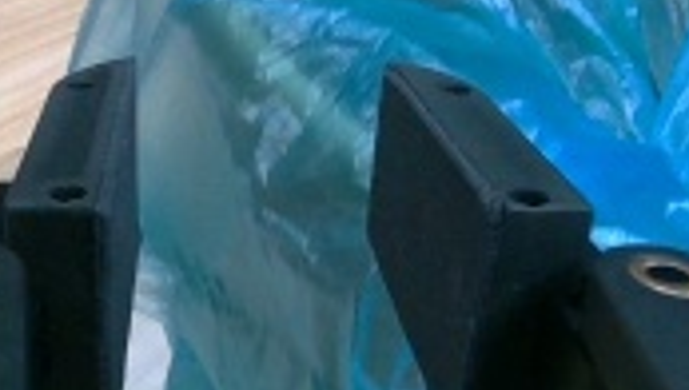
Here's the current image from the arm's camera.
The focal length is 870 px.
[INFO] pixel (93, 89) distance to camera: 96 millimeters
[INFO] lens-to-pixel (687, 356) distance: 69 millimeters
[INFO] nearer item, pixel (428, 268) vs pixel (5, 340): pixel (5, 340)
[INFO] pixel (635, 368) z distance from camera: 69 millimeters
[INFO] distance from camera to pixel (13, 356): 60 millimeters
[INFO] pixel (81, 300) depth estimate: 75 millimeters
